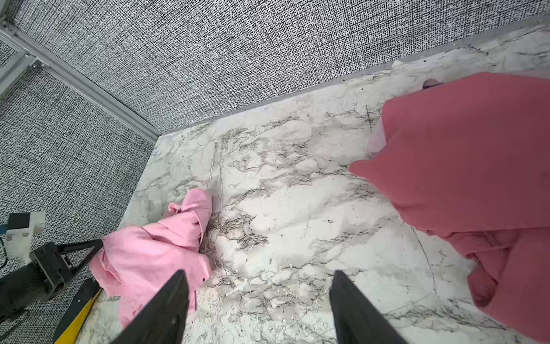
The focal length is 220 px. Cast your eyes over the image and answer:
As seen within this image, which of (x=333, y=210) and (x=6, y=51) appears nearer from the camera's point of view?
(x=333, y=210)

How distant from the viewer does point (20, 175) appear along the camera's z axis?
52.2cm

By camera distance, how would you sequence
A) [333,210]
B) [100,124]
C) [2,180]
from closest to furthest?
1. [333,210]
2. [2,180]
3. [100,124]

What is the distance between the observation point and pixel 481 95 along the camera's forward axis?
0.688 feet

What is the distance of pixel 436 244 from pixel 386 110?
16.2 centimetres

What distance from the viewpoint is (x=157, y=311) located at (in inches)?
2.78

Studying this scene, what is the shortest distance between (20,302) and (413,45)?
30.22 inches

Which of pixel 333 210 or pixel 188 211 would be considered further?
pixel 188 211

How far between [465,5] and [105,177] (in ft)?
3.18

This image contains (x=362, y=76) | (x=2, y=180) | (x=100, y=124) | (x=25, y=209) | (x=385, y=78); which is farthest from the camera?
(x=100, y=124)

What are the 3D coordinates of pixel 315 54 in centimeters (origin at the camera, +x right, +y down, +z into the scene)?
(8.6, -23.9, 46.6)

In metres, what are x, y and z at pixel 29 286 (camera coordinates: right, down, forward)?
(-0.378, 0.166, 0.320)

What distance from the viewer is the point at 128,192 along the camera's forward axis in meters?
0.75

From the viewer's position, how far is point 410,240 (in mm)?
293

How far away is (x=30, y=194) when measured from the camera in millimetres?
537

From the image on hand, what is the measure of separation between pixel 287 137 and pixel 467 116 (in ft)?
0.99

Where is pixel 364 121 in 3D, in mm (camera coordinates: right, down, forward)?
(158, -86, 397)

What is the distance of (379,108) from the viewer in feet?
1.29

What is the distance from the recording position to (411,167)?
0.24 meters

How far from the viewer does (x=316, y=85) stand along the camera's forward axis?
1.641 ft

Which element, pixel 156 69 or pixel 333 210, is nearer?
pixel 333 210

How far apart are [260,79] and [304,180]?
28.8 cm

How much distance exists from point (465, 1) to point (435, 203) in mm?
337
